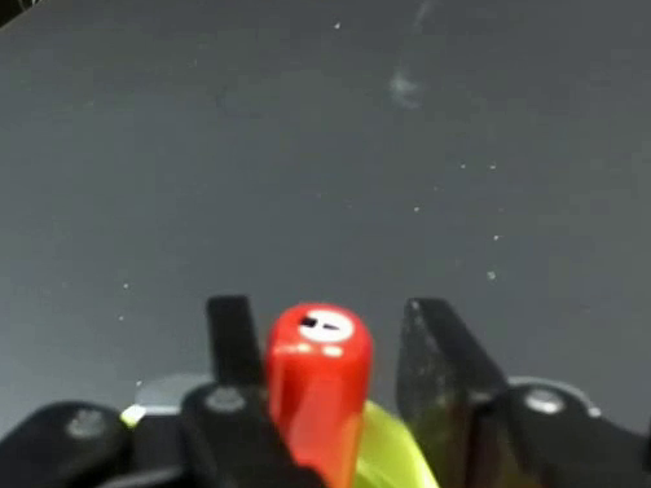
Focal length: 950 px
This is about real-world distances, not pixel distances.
Question: Calculate the distance from the point at [211, 157] to the point at [176, 366]. Reply in plain English.
Answer: 7.5 centimetres or so.

Question: distance the shiny red stick located at [316, 400] and the point at [319, 379]
Reply in plain English. (Use "can't see it" if it's out of view.)
Answer: roughly 0.4 centimetres

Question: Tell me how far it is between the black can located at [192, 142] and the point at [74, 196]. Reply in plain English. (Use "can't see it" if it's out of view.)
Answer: can't see it

